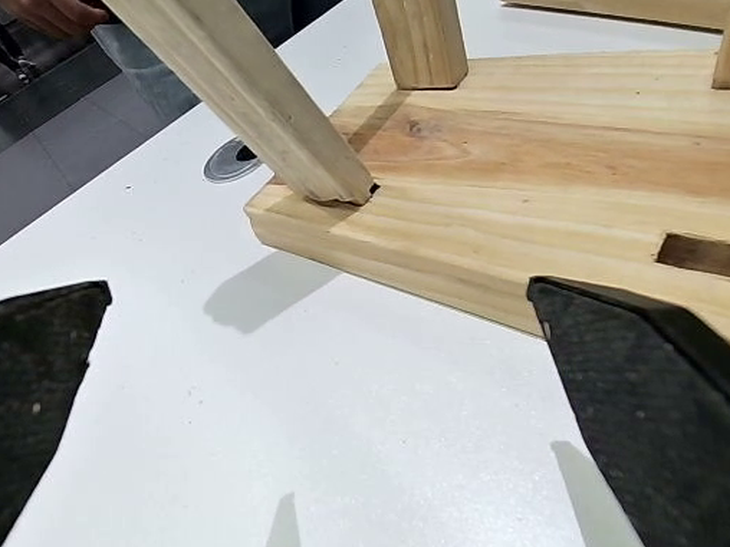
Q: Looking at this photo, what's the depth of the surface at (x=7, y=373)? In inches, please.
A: about 2.5 in
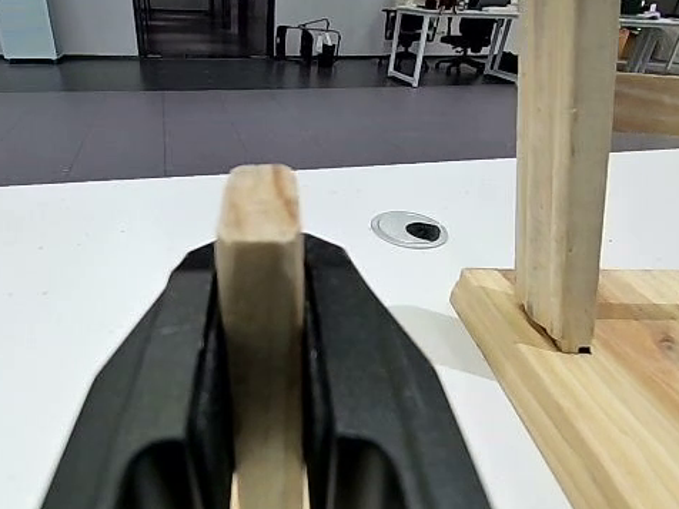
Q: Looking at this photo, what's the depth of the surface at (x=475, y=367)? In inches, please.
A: about 8.7 in
